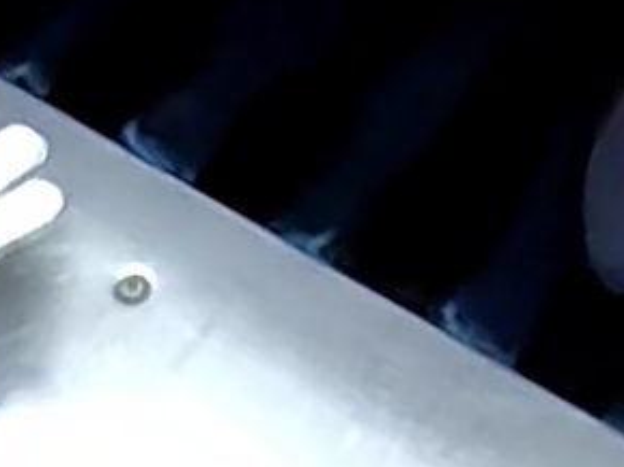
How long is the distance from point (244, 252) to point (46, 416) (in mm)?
114

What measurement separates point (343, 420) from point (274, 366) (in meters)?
0.04

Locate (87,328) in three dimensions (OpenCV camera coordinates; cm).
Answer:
(-9.9, 4.2, 68.5)

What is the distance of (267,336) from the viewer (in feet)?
2.24

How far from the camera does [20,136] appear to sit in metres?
0.73

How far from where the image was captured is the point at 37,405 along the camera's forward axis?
26.58 inches

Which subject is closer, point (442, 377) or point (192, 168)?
point (442, 377)

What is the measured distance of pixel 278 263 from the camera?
701 mm

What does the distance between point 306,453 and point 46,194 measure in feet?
0.57

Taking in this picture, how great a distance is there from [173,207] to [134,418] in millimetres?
100

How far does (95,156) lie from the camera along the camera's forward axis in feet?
2.36

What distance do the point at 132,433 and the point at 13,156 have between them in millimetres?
148

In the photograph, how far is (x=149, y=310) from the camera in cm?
68.7

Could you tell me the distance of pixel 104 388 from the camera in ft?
2.21

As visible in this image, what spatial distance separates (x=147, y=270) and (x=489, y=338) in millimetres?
167

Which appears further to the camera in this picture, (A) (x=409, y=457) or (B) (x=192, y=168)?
(B) (x=192, y=168)

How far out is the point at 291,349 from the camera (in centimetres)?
67.9

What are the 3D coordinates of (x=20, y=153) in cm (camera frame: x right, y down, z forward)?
(-13.6, -3.7, 72.1)

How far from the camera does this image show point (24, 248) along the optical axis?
2.313ft

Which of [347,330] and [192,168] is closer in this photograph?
[347,330]

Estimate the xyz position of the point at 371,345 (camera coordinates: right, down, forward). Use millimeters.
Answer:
(25, 48, 682)
